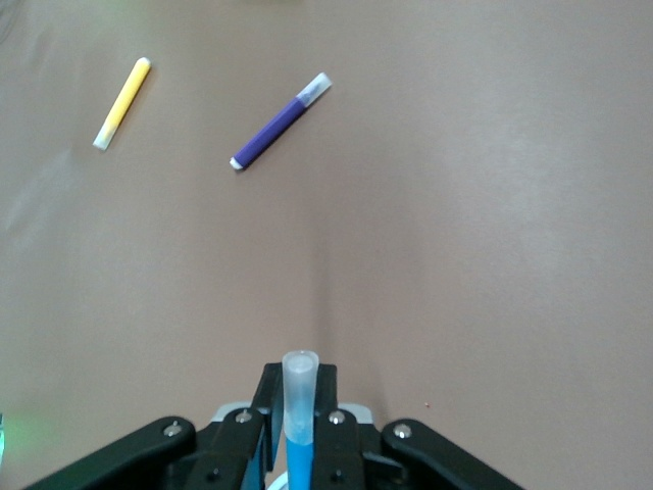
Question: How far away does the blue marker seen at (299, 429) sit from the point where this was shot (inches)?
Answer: 6.0

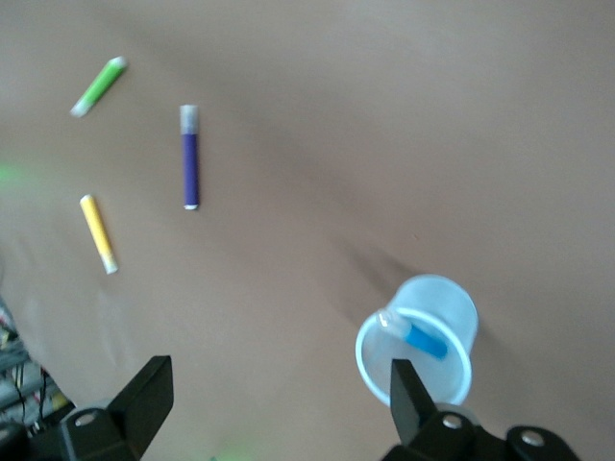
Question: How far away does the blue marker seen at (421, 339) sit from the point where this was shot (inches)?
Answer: 12.7

